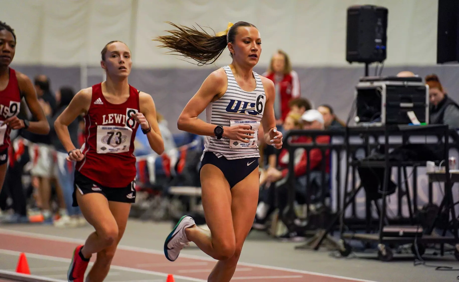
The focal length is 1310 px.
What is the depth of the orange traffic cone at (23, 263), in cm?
1213.3
